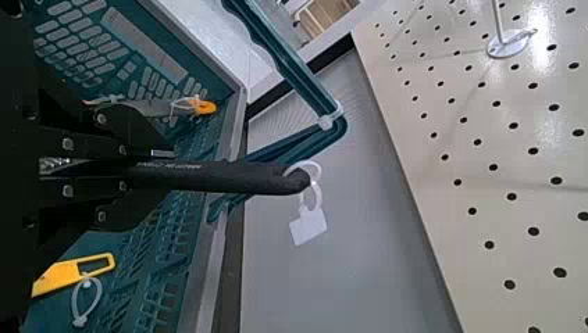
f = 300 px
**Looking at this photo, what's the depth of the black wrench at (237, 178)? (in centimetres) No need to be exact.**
13 centimetres

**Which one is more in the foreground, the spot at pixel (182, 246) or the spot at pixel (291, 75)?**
the spot at pixel (291, 75)

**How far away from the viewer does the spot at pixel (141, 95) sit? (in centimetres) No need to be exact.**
34 centimetres

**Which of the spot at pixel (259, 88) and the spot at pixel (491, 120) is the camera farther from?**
the spot at pixel (259, 88)

